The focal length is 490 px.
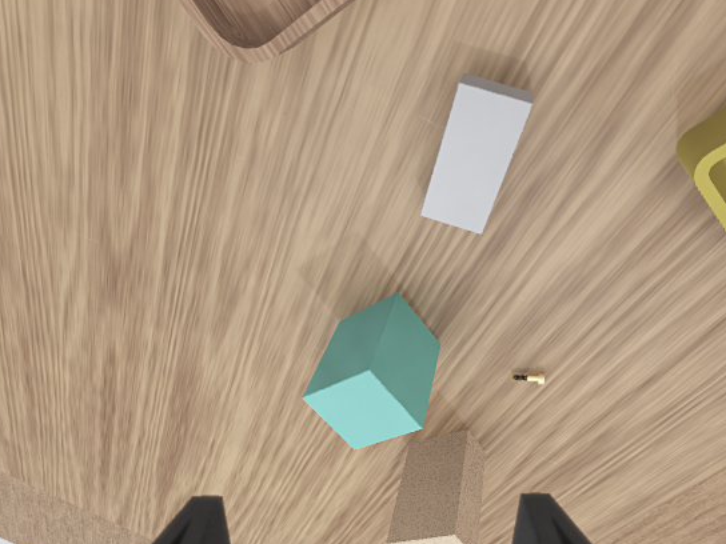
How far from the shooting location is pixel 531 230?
11.96 inches

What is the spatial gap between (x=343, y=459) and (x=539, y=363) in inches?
9.39

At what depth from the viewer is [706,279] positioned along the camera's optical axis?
11.39 inches

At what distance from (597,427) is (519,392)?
0.225ft

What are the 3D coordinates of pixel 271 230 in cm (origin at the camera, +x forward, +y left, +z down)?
(36.0, 6.6, -3.1)

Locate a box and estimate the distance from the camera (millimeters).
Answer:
(439, 500), 377 millimeters

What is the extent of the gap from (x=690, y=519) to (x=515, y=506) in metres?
1.698

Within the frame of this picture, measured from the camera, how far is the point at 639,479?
398 millimetres

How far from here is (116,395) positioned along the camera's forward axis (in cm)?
54.1

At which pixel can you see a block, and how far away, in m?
(475, 152), 0.264 m

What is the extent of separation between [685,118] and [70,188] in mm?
422

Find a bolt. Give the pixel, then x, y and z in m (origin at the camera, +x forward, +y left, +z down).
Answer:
(531, 378), at (0.361, -0.128, 0.081)

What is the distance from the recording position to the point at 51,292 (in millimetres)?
471

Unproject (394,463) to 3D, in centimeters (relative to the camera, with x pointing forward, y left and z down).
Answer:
(47.6, -3.2, 19.0)

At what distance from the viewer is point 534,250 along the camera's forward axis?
0.311m

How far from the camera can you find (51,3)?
0.312m

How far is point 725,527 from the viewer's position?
1.630m
